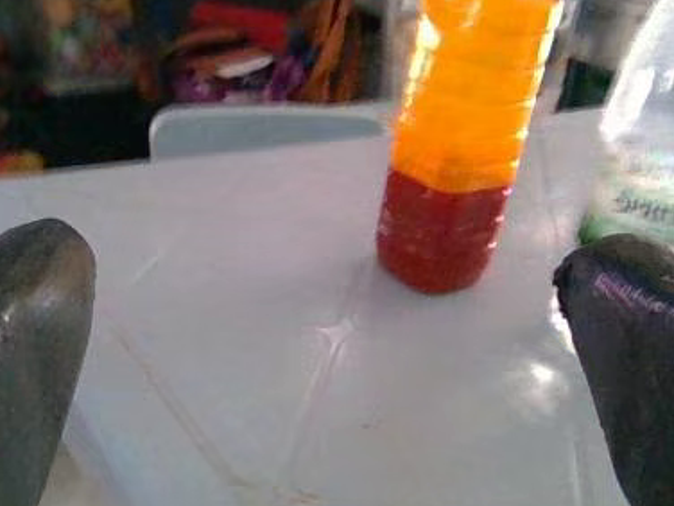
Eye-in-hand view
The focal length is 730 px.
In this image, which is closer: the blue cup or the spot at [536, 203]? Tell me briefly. I can't see the blue cup here.
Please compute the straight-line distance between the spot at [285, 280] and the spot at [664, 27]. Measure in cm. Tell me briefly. The distance separating the spot at [285, 280] and the spot at [664, 27] is roughly 21.7cm.
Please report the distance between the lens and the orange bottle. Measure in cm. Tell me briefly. In camera coordinates, the orange bottle has a depth of 34.8cm.
